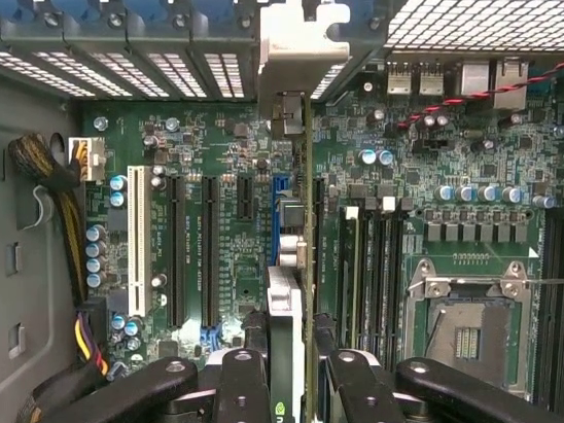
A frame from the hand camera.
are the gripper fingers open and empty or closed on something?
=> Closed on a card.
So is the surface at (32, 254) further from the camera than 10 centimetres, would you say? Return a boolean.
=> True
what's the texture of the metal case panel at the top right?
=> Perforated mesh, lots of small holes.
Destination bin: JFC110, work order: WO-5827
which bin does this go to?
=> It goes to bin JFC110.
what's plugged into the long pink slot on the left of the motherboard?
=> Nothing, and that slot is cream-white, not pink.
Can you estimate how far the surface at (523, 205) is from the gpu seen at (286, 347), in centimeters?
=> Around 19.1 centimetres.
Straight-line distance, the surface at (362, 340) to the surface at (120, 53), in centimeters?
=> Around 20.2 centimetres.
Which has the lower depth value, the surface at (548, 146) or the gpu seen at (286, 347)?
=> The gpu seen at (286, 347).
